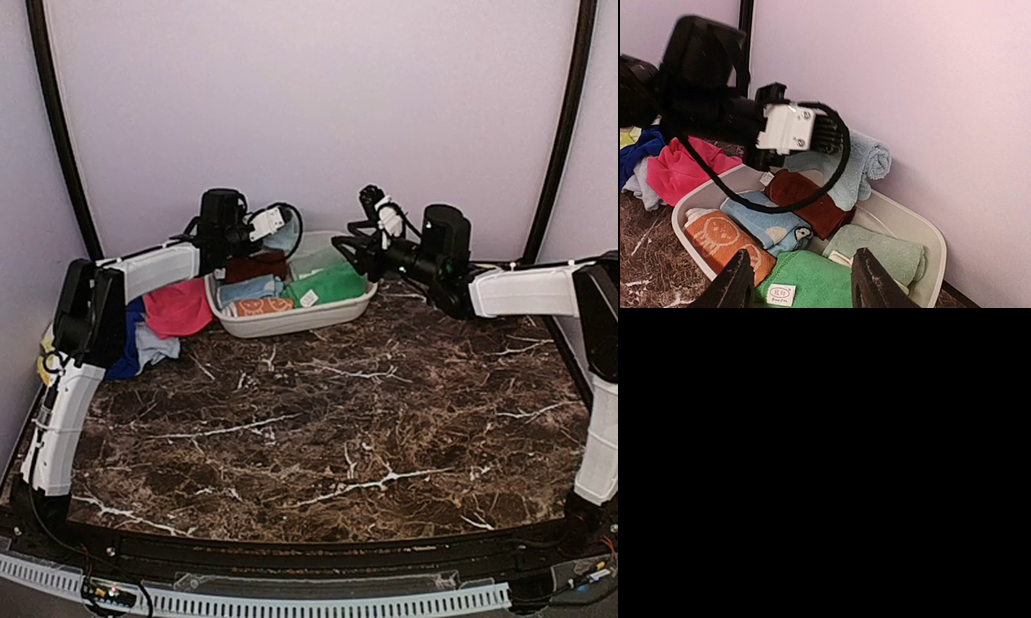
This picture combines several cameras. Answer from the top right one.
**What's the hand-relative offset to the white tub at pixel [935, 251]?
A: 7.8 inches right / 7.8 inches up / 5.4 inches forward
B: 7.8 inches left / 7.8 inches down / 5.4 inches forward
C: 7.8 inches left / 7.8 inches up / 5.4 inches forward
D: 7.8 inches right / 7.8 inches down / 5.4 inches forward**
D

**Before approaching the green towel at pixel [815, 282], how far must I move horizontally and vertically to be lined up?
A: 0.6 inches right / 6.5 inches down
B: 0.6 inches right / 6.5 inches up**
A

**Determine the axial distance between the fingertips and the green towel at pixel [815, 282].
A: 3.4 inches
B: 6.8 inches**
A

